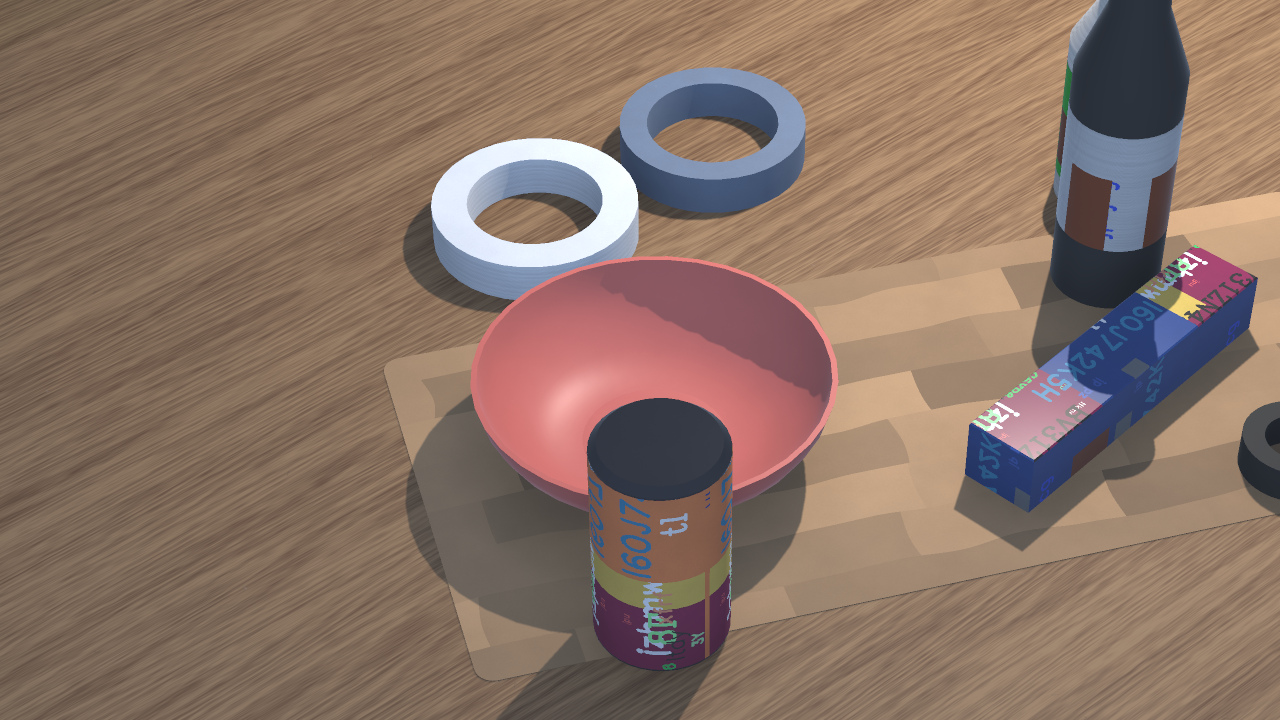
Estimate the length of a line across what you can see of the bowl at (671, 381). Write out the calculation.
Real size ≈ 18.5 cm
Opposite edges: (471, 389), (837, 376)
Apparent size = √((837 - 471)² + (389 - 376)²) = 366 px
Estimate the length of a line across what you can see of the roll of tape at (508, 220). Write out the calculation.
Real size ≈ 11.9 cm
Opposite edges: (435, 247), (630, 176)
Apparent size = √((630 - 435)² + (247 - 176)²) = 208 px
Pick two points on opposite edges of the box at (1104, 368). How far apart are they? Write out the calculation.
Real size ≈ 5.2 cm
Opposite edges: (1078, 337), (1143, 415)
Apparent size = √((1143 - 1078)² + (415 - 337)²) = 102 px
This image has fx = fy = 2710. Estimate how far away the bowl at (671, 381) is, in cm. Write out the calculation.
Distance from the camera = focal length × real size / apparent size = 2710 × 18.5 / 366 = 137.0 cm
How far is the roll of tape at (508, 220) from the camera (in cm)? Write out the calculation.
Distance from the camera = focal length × real size / apparent size = 2710 × 11.9 / 208 = 155.0 cm
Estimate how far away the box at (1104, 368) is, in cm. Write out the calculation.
Distance from the camera = focal length × real size / apparent size = 2710 × 5.2 / 102 = 138.2 cm
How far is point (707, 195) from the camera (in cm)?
153.2
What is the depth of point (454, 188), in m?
1.52
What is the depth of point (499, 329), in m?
1.40
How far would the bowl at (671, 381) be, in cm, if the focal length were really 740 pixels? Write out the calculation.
Distance from the camera = focal length × real size / apparent size = 740 × 18.5 / 366 = 37.4 cm
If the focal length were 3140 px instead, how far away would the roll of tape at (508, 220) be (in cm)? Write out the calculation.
Distance from the camera = focal length × real size / apparent size = 3140 × 11.9 / 208 = 179.6 cm
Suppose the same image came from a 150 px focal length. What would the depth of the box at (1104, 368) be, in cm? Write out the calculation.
Distance from the camera = focal length × real size / apparent size = 150 × 5.2 / 102 = 7.6 cm
